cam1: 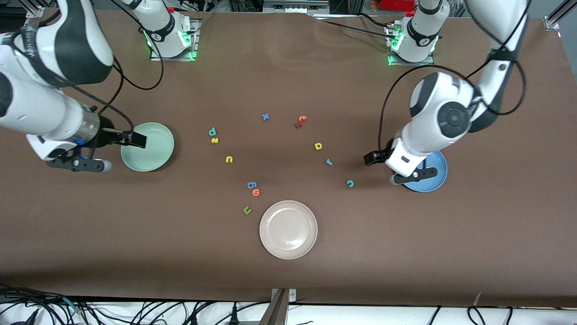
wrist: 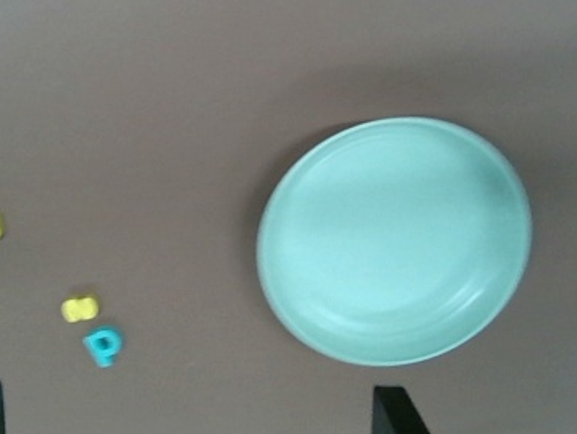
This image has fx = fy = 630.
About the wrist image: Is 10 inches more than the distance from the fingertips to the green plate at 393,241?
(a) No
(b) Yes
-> a
